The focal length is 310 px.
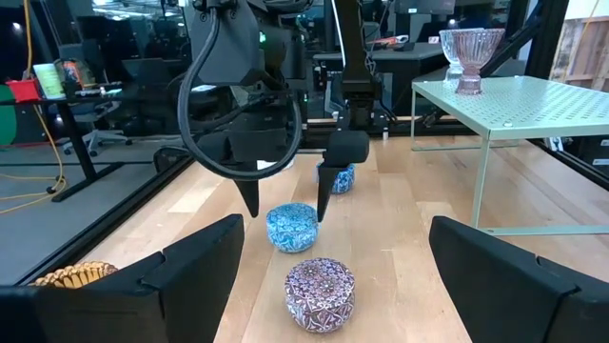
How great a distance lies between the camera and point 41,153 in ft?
11.472

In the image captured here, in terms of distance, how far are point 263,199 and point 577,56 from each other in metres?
4.558

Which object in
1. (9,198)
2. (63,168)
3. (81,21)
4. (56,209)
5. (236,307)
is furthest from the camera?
(63,168)

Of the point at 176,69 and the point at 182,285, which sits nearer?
the point at 182,285

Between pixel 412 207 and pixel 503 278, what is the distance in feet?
1.287

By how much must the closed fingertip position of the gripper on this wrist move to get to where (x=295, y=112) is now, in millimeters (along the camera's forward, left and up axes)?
(167, 21, 75)

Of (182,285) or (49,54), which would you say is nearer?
(182,285)

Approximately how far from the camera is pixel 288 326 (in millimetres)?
279

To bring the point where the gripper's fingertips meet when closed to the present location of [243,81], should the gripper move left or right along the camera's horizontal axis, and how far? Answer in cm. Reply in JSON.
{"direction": "left", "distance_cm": 5.9}

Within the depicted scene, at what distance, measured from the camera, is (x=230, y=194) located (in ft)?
1.694

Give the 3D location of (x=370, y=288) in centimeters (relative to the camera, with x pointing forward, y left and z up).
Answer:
(31.5, -6.5, -11.6)

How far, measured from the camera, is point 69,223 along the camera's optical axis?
205.8 centimetres

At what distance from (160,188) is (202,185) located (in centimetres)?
7.3

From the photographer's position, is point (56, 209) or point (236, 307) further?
point (56, 209)

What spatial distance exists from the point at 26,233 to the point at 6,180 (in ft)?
4.390

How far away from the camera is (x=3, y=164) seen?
10.675 feet

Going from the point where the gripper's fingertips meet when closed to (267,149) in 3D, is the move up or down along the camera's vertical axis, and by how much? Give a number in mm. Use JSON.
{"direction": "up", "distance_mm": 42}

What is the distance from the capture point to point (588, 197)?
447 mm

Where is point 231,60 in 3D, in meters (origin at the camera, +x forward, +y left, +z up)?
(0.235, 0.058, 0.087)

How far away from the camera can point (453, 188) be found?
1.612 ft

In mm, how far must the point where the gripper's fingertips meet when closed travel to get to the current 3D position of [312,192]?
398

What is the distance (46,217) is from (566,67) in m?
5.264

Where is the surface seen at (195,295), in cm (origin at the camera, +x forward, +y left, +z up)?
(7.2, 2.6, -2.8)

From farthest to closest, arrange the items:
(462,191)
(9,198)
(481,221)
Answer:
(9,198), (462,191), (481,221)

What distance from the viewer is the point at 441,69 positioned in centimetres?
123.3

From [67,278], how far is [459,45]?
1.779 ft

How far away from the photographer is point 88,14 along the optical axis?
2.744 metres
